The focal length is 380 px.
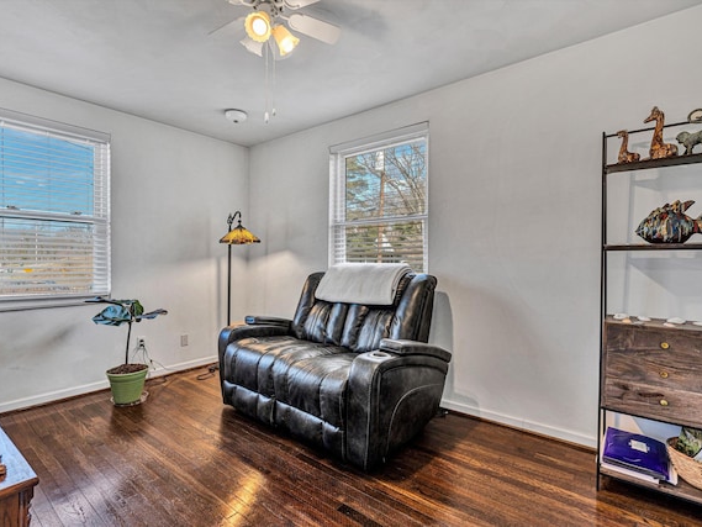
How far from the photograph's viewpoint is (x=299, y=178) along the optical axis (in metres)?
3.87

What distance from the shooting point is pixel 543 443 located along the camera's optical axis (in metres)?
2.31

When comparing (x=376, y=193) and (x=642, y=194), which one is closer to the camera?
(x=642, y=194)

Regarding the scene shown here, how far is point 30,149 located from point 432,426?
3.63 m

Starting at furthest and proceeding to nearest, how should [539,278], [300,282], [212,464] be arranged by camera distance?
1. [300,282]
2. [539,278]
3. [212,464]

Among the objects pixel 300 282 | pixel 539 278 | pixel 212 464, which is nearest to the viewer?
pixel 212 464

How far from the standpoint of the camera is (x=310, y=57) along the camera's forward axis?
8.05ft

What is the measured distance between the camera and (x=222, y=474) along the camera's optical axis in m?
1.96

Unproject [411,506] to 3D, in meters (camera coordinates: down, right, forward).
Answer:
(1.10, 0.27, 1.71)

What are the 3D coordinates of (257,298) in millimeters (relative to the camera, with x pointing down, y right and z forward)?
(393, -1065, 4275)

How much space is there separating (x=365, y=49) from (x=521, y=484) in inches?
103

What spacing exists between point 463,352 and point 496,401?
15.3 inches

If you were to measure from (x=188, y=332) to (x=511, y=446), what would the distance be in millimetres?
3098

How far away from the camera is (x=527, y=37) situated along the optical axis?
2.23 meters

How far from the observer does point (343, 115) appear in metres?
3.43

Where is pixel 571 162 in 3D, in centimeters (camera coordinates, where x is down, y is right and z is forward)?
(-62, 136, 231)

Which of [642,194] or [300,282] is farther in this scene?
[300,282]

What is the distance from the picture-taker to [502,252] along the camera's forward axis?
2.57 meters

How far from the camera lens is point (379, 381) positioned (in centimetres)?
190

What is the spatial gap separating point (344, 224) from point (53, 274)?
243 cm

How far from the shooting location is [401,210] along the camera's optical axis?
316cm

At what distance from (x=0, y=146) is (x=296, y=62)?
227 centimetres

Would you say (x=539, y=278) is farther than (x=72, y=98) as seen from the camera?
No
